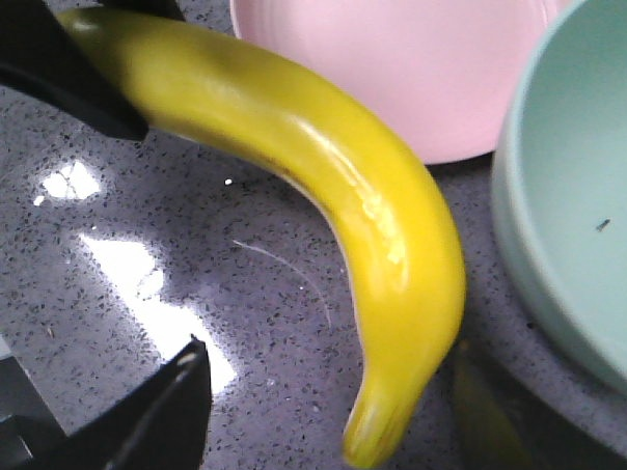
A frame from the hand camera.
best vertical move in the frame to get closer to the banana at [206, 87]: up
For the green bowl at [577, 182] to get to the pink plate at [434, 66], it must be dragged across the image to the left.
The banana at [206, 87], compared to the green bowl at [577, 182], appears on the left side in the image.
